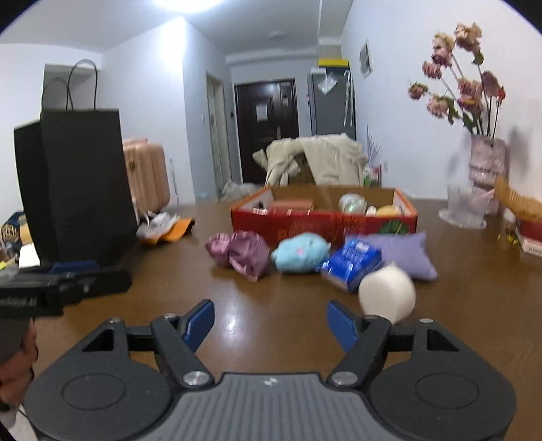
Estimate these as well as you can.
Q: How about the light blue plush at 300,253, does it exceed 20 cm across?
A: Nope
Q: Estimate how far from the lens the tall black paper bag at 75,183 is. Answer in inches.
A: 13.4 in
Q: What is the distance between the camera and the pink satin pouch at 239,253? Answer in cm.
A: 36.6 cm
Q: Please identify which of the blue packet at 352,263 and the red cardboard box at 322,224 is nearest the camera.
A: The blue packet
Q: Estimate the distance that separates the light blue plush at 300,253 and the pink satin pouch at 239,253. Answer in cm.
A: 8.8 cm
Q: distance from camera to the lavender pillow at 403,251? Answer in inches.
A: 13.0 in
